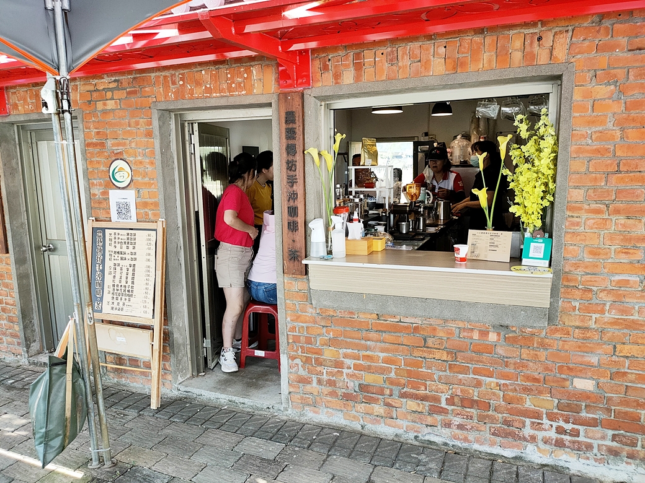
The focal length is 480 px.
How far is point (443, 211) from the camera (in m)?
5.246
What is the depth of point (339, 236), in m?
3.346
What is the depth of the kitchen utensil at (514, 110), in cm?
332.8
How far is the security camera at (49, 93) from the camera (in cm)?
267.2
